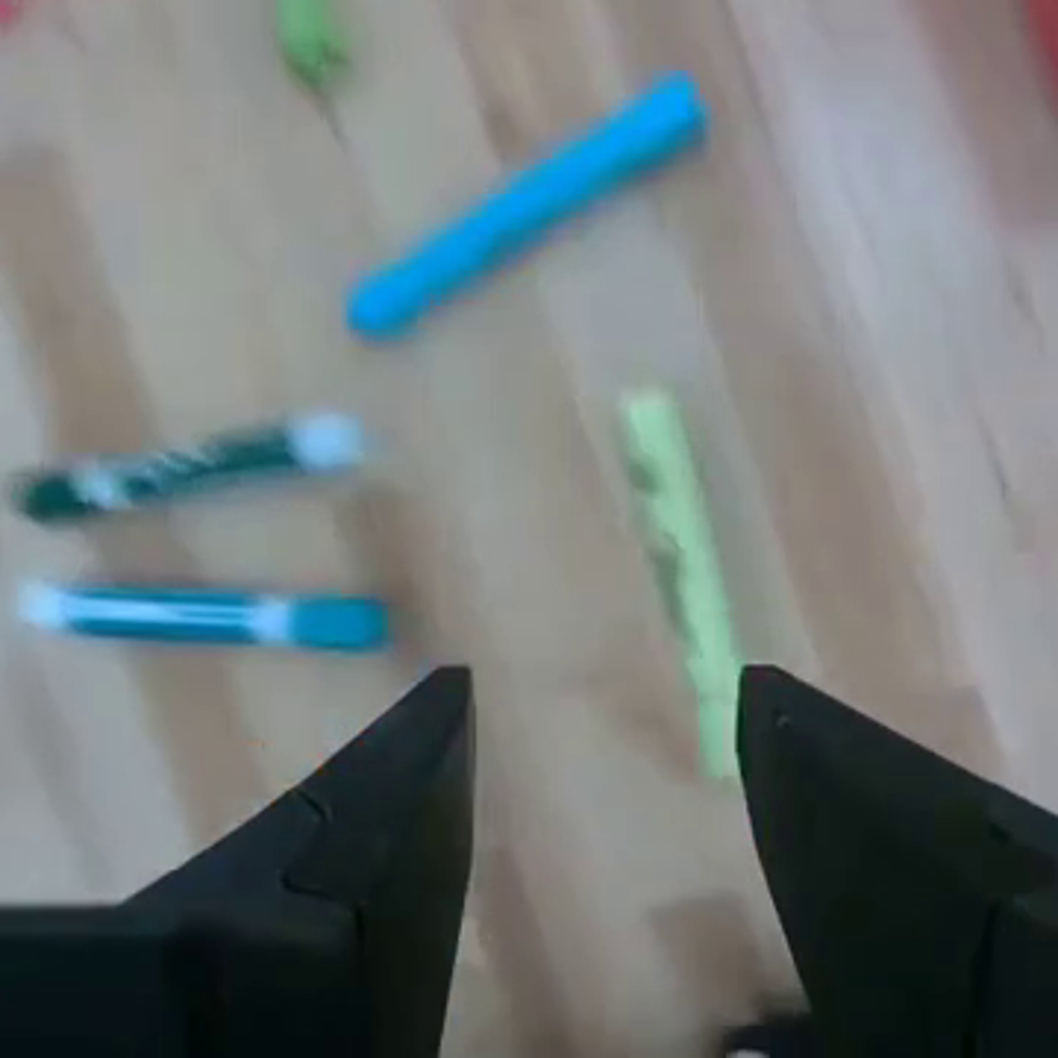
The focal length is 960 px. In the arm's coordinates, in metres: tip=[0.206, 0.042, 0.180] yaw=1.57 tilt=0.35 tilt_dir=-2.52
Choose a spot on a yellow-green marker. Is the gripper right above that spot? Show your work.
Yellow-green marker: at (665, 480)
Spot straight below the gripper: (676, 552)
Error right in the image ≈ -0.003 m
Error up in the image ≈ 0.022 m
Image right, in the arm's axes = (cos(yaw), sin(yaw)) = (cos(1.57), sin(1.57)) = (0.001, 1.000)
Image up, in the arm's axes = (-sin(yaw), cos(yaw)) = (-1.000, 0.001)
Move = error right × image right + error up × image up = -0.003 × (0.001, 1.000) + 0.022 × (-1.000, 0.001) = (-0.022, -0.003) m
New position = tip + move = (0.206, 0.042) + (-0.022, -0.003) = (0.184, 0.039) m
Distance to move = √((-0.022)² + (-0.003)²) = 0.022 m
Lined up (within 0.02 m)? 0.022 ≥ 0.02, so no
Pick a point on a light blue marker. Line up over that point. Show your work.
Light blue marker: at (659, 127)
Spot straight below the gripper: (676, 552)
Error right in the image ≈ -0.006 m
Error up in the image ≈ 0.122 m
Image right, in the arm's axes = (cos(yaw), sin(yaw)) = (cos(1.57), sin(1.57)) = (0.001, 1.000)
Image up, in the arm's axes = (-sin(yaw), cos(yaw)) = (-1.000, 0.001)
Move = error right × image right + error up × image up = -0.006 × (0.001, 1.000) + 0.122 × (-1.000, 0.001) = (-0.122, -0.006) m
New position = tip + move = (0.206, 0.042) + (-0.122, -0.006) = (0.084, 0.036) m
Distance to move = √((-0.122)² + (-0.006)²) = 0.122 m
Lined up to begin with (within 0.02 m)? 0.122 ≥ 0.02, so no
